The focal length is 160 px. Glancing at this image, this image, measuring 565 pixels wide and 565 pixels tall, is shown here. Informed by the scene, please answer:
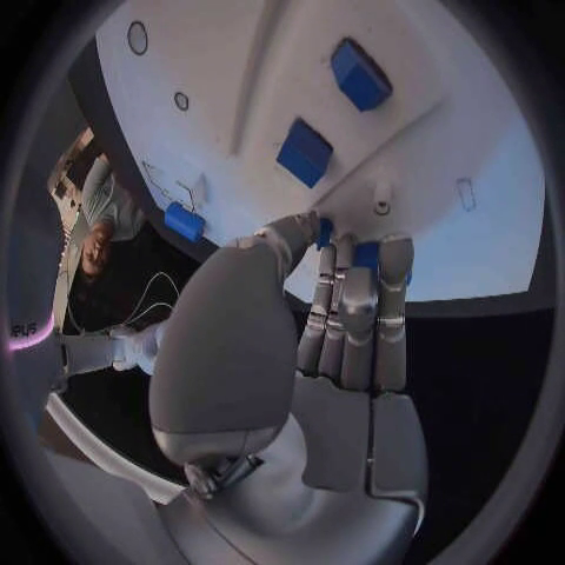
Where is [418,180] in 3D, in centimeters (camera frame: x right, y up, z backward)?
(7.3, 4.5, -6.2)

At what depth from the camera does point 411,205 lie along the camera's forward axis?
75mm

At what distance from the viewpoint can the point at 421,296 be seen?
138 millimetres

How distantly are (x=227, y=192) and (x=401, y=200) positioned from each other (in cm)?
14.7

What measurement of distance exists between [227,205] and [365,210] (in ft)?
0.453

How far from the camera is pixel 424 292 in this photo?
0.132 m

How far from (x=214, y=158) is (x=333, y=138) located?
0.096 m

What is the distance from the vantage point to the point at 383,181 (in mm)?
75

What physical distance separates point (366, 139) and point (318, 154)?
0.92 inches

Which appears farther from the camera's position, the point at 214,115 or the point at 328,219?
the point at 328,219

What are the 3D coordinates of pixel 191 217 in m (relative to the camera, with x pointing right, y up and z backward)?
(-0.137, 0.079, -0.205)

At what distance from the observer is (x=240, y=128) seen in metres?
0.079

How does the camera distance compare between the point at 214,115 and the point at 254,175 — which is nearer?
the point at 214,115

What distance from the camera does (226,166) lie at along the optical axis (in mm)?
113

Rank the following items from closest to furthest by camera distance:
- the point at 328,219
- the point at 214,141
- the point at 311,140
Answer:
the point at 311,140, the point at 214,141, the point at 328,219

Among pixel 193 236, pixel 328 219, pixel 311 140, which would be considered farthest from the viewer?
pixel 193 236

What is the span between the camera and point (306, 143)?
6.0cm

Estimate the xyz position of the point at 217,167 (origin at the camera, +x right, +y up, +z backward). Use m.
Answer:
(-0.058, 0.081, -0.118)

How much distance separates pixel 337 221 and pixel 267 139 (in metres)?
0.072

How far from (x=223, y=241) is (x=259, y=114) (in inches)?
8.40

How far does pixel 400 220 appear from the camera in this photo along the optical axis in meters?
0.088

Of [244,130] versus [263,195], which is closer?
[244,130]

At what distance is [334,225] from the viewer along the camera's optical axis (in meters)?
0.123
